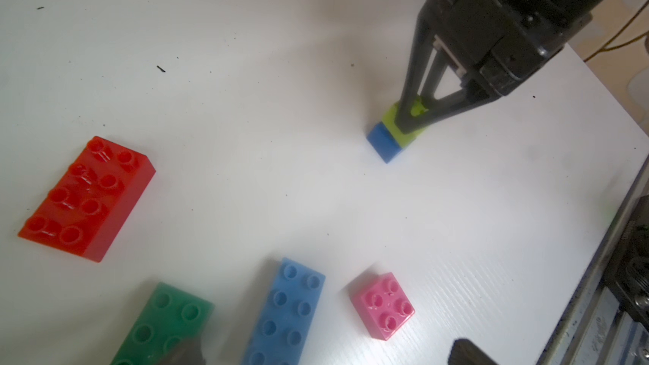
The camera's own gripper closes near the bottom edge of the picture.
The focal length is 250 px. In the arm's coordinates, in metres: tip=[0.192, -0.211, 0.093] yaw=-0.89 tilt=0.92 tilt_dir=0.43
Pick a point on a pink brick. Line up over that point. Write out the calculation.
Pink brick: at (385, 309)
Spot straight below the gripper: (294, 343)
Offset right in the image ≈ 0.064 m
Offset up in the image ≈ 0.019 m
Image right, in the arm's axes = (cos(yaw), sin(yaw)) = (cos(-0.89), sin(-0.89)) = (0.629, -0.777)
Image up, in the arm's axes = (-sin(yaw), cos(yaw)) = (0.777, 0.629)
Move = offset right * image right + offset up * image up = 0.064 * (0.629, -0.777) + 0.019 * (0.777, 0.629) = (0.055, -0.038) m
Target = tip + move = (0.192, -0.211) + (0.055, -0.038) = (0.247, -0.249) m
Length of the move = sqrt(0.055^2 + (-0.038)^2) = 0.067 m
Lined up before the move (within 0.02 m)? 0.067 >= 0.02, so no
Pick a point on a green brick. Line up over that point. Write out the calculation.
Green brick: at (174, 313)
Spot straight below the gripper: (294, 343)
Offset right in the image ≈ -0.066 m
Offset up in the image ≈ 0.014 m
Image right, in the arm's axes = (cos(yaw), sin(yaw)) = (cos(-0.89), sin(-0.89)) = (0.629, -0.777)
Image up, in the arm's axes = (-sin(yaw), cos(yaw)) = (0.777, 0.629)
Move = offset right * image right + offset up * image up = -0.066 * (0.629, -0.777) + 0.014 * (0.777, 0.629) = (-0.031, 0.060) m
Target = tip + move = (0.192, -0.211) + (-0.031, 0.060) = (0.161, -0.151) m
Length of the move = sqrt((-0.031)^2 + 0.060^2) = 0.068 m
Lined up before the move (within 0.02 m)? 0.068 >= 0.02, so no
